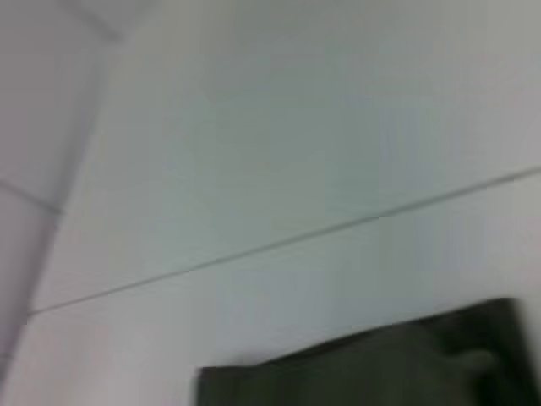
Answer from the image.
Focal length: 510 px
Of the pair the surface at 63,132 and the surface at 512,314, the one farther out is the surface at 63,132.
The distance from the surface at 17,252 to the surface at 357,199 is 23 inches.
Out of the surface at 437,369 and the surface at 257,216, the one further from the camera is the surface at 257,216.
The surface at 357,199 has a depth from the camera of 16 inches.
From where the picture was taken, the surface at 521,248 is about 12 inches away.
